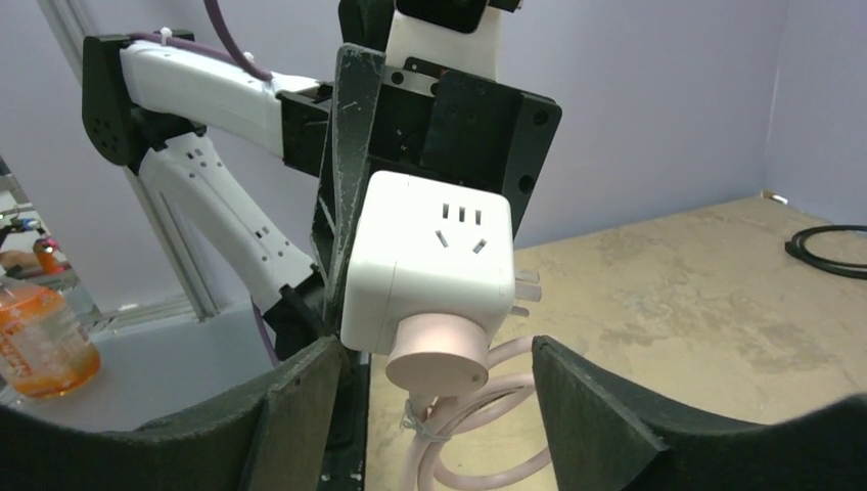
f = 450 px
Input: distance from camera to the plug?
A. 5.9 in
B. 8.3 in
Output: A
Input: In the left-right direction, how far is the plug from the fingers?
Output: 0.1 in left.
